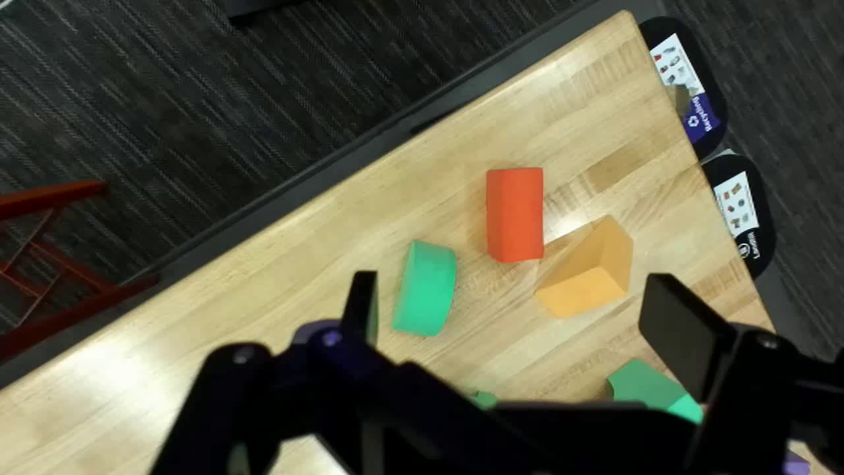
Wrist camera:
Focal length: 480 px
If you convert top-origin pixel y to y-up coordinates using y' = height - y, which has the larger y', the green half-round block seen at (429,279) or the red block seen at (514,183)?
[a] the red block
[b] the green half-round block
Answer: [a] the red block
If a horizontal line swept up the image from its bottom edge, which would it touch first, the green half-round block seen at (429,279) or the red block seen at (514,183)?
[a] the red block
[b] the green half-round block
Answer: [b] the green half-round block
